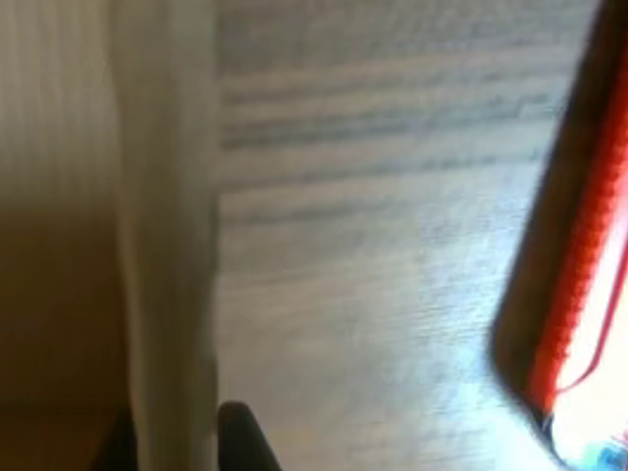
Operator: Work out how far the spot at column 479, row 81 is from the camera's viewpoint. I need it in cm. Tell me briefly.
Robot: The z-distance from the camera to the spot at column 479, row 81 is 18.1 cm.
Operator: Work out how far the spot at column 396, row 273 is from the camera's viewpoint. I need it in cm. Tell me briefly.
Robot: The z-distance from the camera to the spot at column 396, row 273 is 19.5 cm.
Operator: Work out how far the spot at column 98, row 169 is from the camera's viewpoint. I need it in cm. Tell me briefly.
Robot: The z-distance from the camera to the spot at column 98, row 169 is 17.3 cm.
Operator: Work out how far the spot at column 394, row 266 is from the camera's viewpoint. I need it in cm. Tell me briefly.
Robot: The z-distance from the camera to the spot at column 394, row 266 is 19.4 cm.
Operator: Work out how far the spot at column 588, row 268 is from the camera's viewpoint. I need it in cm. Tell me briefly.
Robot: The z-distance from the camera to the spot at column 588, row 268 is 19.0 cm.
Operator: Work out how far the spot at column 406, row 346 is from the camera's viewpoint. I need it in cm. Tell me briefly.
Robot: The z-distance from the camera to the spot at column 406, row 346 is 20.3 cm.
